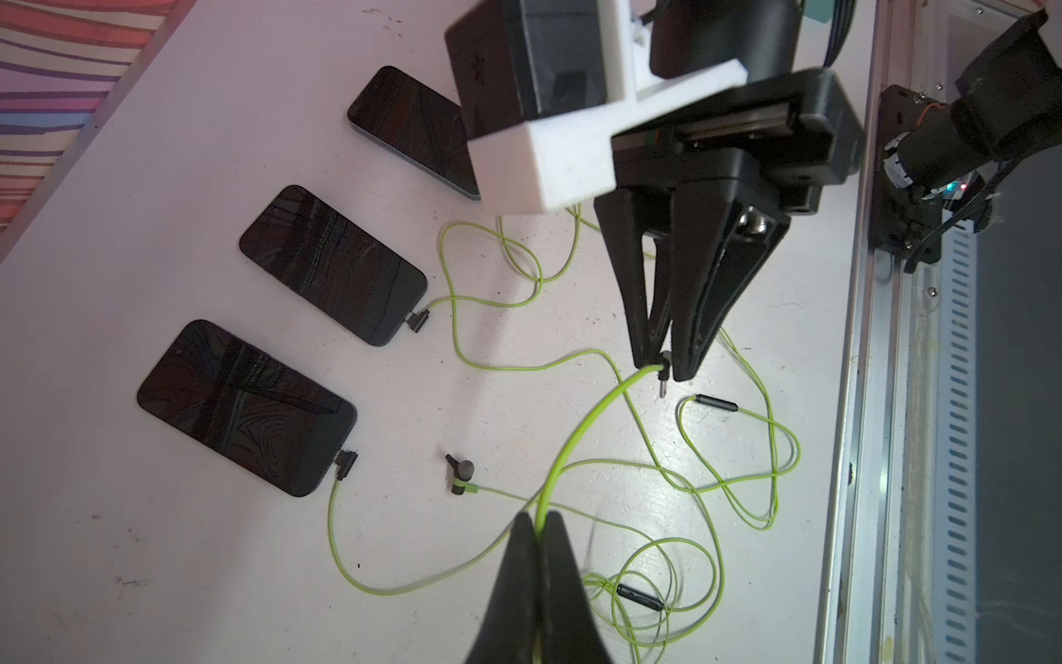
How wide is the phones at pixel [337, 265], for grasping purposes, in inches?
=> 2.8
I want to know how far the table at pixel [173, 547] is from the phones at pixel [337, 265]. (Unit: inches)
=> 8.6
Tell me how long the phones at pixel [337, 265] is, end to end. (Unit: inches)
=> 5.9
